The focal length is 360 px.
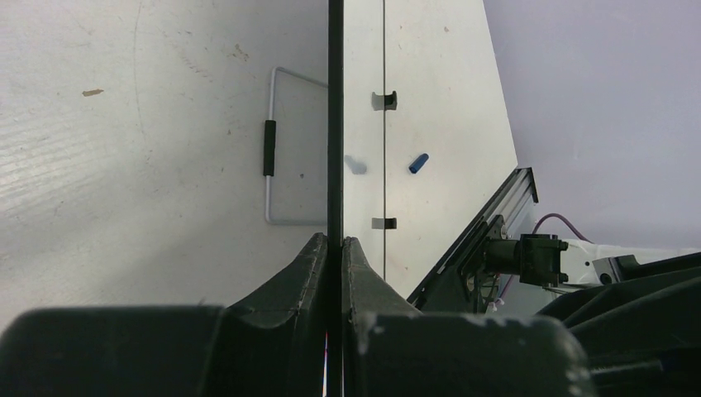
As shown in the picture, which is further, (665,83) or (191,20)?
(665,83)

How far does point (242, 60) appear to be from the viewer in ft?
1.06

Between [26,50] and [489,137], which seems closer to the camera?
[26,50]

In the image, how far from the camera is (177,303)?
27.6 cm

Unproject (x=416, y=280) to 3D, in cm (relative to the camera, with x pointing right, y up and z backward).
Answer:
(9.6, -11.0, -50.8)

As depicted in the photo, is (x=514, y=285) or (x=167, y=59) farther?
(x=514, y=285)

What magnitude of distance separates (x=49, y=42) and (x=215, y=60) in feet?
0.37

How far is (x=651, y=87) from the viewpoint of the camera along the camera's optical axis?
24.95 inches

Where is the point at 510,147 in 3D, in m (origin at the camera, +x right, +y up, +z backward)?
(0.349, 0.119, -0.769)

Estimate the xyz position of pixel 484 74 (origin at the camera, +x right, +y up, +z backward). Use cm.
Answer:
(26.2, 24.9, -68.7)

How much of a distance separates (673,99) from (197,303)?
32.08 inches

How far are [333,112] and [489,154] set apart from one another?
24.73 inches

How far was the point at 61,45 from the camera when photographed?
0.758ft

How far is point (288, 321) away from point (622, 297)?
0.15 meters

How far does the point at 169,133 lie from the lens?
0.910 feet

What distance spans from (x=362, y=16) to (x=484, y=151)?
0.36 metres

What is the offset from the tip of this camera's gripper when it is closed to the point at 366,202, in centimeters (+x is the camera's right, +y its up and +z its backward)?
(2.7, 1.8, -28.5)

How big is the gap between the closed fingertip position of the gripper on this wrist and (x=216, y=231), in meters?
0.19

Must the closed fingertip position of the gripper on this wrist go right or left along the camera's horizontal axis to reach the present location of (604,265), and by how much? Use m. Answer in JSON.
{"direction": "right", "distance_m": 0.131}

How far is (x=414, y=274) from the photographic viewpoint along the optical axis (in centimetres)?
50.4

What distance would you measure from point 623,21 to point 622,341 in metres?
0.73

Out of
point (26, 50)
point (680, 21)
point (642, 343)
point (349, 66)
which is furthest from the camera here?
point (680, 21)

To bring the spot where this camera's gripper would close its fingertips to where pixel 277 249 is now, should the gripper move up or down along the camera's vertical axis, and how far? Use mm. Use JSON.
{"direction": "down", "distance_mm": 28}

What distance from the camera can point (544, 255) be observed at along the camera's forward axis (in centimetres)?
54.9

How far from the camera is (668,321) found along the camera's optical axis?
114 millimetres

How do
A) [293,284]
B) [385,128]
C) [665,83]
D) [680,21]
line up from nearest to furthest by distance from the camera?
1. [293,284]
2. [385,128]
3. [680,21]
4. [665,83]

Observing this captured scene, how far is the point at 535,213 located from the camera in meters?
0.87
